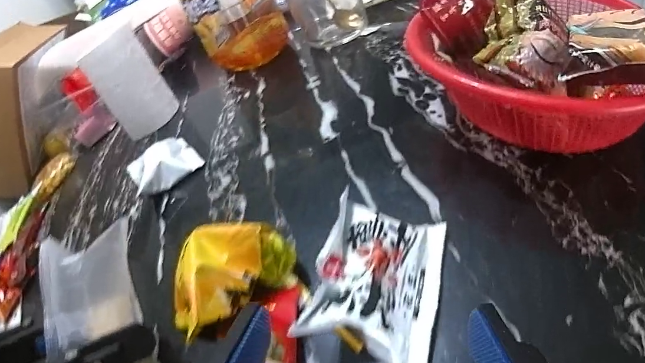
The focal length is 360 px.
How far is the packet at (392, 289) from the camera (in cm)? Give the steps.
Physical span ≈ 5.6 cm
Edge pixels: (316, 260), (436, 306)
Apparent span = √((436 - 316)² + (306 - 260)²) = 129 px
Depth = focal length × physical span / apparent span = 360 × 5.6 / 129 = 15.6 cm
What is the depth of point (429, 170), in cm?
20.8
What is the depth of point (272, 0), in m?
0.339
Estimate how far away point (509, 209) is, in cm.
17.8
